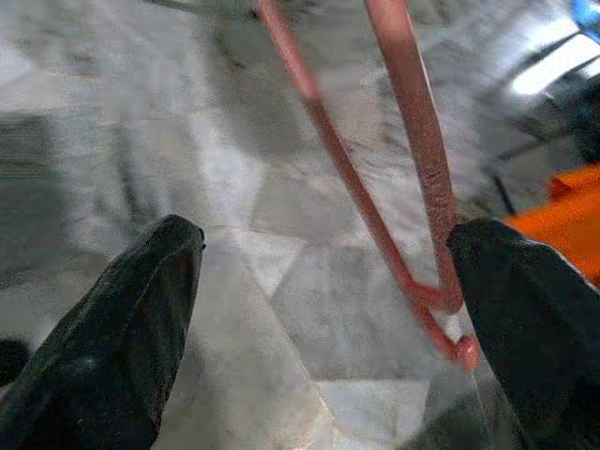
Operator: When you look at this photo, can you tell me which of the two, the spot at <185, 298> or the spot at <392, 175>, is positioned farther away from the camera that took it?
Robot: The spot at <392, 175> is the farther one.
Operator: What's the 3D distance the spot at <392, 175> to the spot at <517, 334>, in metres? Roughly is fine.
Robot: ~1.03 m
Operator: Say the depth of the spot at <213, 67>. Report lengths in metres. Roughly is fine.
Robot: Roughly 0.90 m from the viewpoint.
Operator: How far does the camera sit from the spot at <307, 251>, in metres? Roughly is fine.
Robot: Somewhere near 0.87 m.
